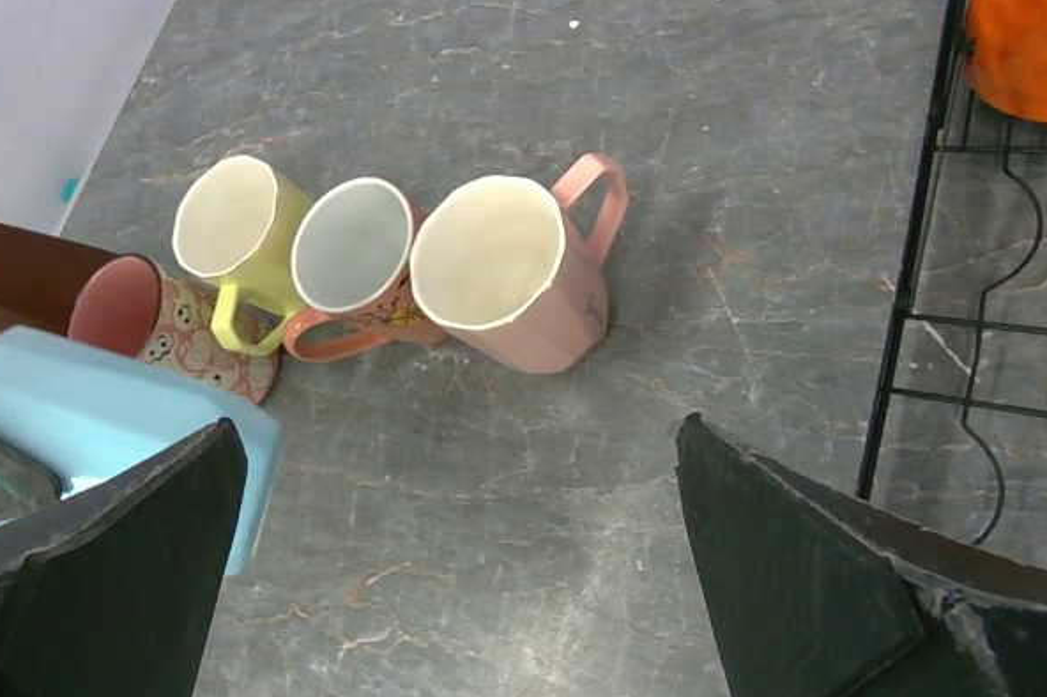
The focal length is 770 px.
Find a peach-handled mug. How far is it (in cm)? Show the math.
Pixel: (504, 264)
Opposite edges: (416, 239), (600, 269)
Size in the image = sqrt((600 - 416)^2 + (269 - 239)^2) = 186 px
Physical size: about 9.5 cm
Depth = focal length * physical size / size in the image = 770 * 9.5 / 186 = 39.3 cm
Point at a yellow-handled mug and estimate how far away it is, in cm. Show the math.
Pixel: (243, 207)
Opposite edges: (234, 350), (244, 156)
Size in the image = sqrt((244 - 234)^2 + (350 - 156)^2) = 194 px
Physical size: about 12.1 cm
Depth = focal length * physical size / size in the image = 770 * 12.1 / 194 = 48.0 cm
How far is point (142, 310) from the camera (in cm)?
46.9
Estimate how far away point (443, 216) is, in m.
0.39
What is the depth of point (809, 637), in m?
0.09
